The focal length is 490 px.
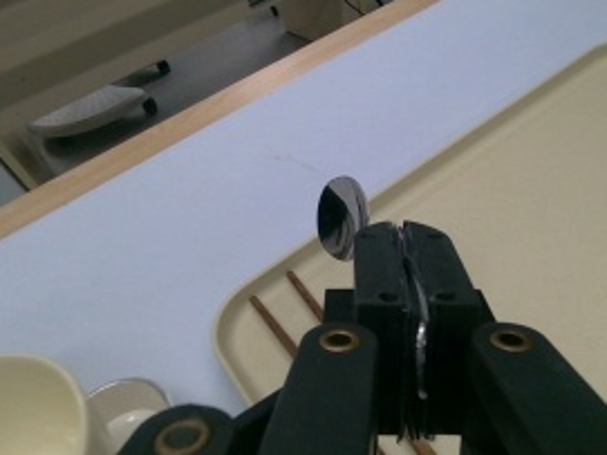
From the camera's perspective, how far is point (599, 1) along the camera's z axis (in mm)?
428

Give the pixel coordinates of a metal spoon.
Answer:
(341,214)

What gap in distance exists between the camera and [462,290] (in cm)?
8.2

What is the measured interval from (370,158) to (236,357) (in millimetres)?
174

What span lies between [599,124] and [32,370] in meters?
0.347

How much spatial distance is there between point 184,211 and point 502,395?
1.068 feet

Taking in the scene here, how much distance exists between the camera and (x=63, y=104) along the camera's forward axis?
4.478 ft

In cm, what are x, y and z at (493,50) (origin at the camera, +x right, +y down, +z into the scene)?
(16.7, -15.5, 41.4)

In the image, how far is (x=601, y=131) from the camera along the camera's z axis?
303 mm

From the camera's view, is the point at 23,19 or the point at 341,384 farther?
the point at 23,19

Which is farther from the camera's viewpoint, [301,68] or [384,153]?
[301,68]

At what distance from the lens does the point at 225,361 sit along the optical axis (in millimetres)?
241

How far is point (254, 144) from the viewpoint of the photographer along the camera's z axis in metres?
0.405

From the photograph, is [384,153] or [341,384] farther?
[384,153]

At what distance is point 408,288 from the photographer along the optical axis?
0.089 metres

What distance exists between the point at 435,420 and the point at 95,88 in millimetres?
1494

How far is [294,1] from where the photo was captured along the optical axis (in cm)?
190.2

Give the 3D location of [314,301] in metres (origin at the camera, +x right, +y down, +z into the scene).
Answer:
(0.007, 0.040, 0.263)
